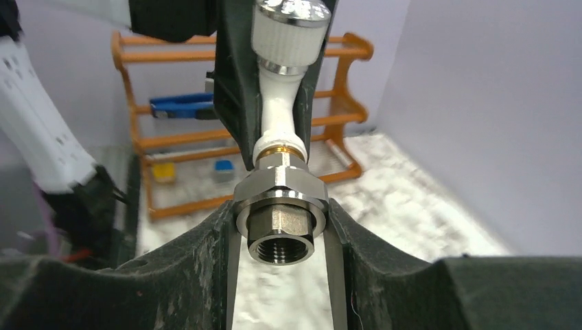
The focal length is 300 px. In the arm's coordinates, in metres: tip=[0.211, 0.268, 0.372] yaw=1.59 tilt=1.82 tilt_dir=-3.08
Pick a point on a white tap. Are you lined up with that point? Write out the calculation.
White tap: pixel (278, 113)
Spot straight below the gripper: (282, 204)
Error right in the image ≈ -0.007 m
Error up in the image ≈ 0.039 m
Image right, in the arm's axes = (cos(yaw), sin(yaw)) = (cos(1.59), sin(1.59)) = (-0.019, 1.000)
Image up, in the arm's axes = (-sin(yaw), cos(yaw)) = (-1.000, -0.019)
Move = error right * image right + error up * image up = -0.007 * (-0.019, 1.000) + 0.039 * (-1.000, -0.019) = (-0.039, -0.008) m
Goal = tip + move = (0.211, 0.268) + (-0.039, -0.008) = (0.172, 0.260) m
Length of the move = sqrt((-0.039)^2 + (-0.008)^2) = 0.040 m
Lined up (within 0.02 m)? 0.040 >= 0.02, so no
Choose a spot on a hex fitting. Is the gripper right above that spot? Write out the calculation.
Hex fitting: pixel (281, 218)
Spot straight below the gripper: (282, 204)
Error right in the image ≈ -0.002 m
Error up in the image ≈ -0.031 m
Image right, in the arm's axes = (cos(yaw), sin(yaw)) = (cos(1.59), sin(1.59)) = (-0.019, 1.000)
Image up, in the arm's axes = (-sin(yaw), cos(yaw)) = (-1.000, -0.019)
Move = error right * image right + error up * image up = -0.002 * (-0.019, 1.000) + (-0.031) * (-1.000, -0.019) = (0.031, -0.001) m
Goal = tip + move = (0.211, 0.268) + (0.031, -0.001) = (0.242, 0.267) m
Length of the move = sqrt(0.031^2 + (-0.001)^2) = 0.031 m
Lined up (within 0.02 m)? 0.031 >= 0.02, so no
